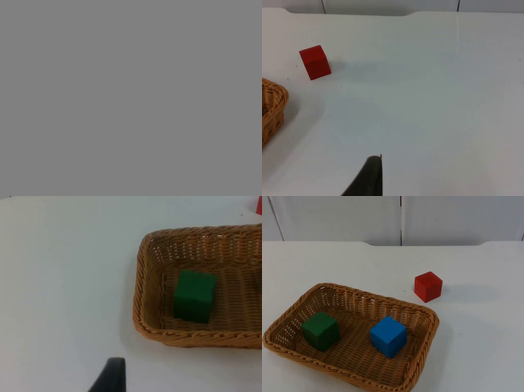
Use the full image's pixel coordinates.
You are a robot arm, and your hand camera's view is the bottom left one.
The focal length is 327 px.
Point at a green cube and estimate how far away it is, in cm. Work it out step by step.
Location: (194, 295)
Edge pixels: (189, 321), (198, 272)
Size in the image = sqrt((198 - 189)^2 + (321 - 272)^2) = 50 px
Physical size ≈ 6.8 cm
Distance from the camera = focal length * physical size / size in the image = 327 * 6.8 / 50 = 44.5 cm
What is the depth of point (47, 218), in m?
0.66
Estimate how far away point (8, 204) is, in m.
0.70
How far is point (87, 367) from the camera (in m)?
0.44
